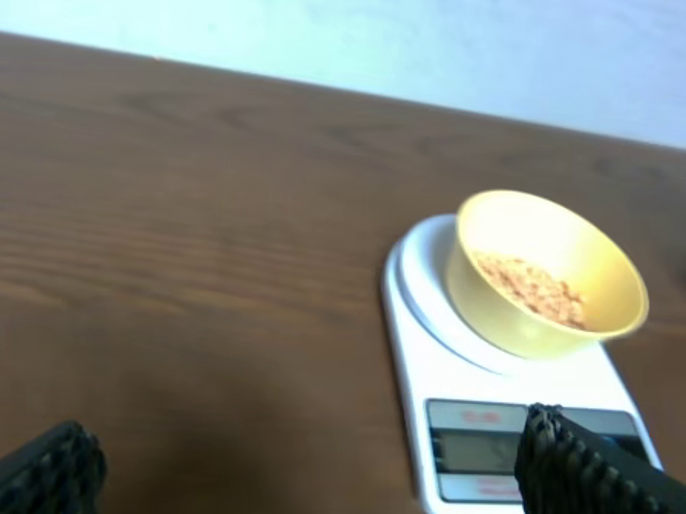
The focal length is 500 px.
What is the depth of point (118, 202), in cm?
36.5
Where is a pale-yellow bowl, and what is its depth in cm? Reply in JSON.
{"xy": [515, 225], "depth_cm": 34.6}
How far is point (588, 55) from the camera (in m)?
0.583
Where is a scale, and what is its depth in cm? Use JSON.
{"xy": [470, 386], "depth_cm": 29.0}
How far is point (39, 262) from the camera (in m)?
0.310
